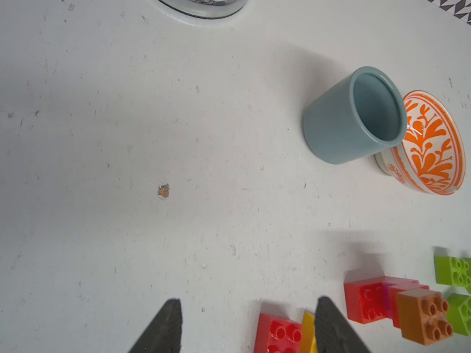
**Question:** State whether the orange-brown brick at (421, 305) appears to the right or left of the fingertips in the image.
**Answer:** right

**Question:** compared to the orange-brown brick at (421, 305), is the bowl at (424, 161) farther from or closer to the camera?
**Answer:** farther

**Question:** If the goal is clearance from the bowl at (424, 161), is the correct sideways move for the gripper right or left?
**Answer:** left

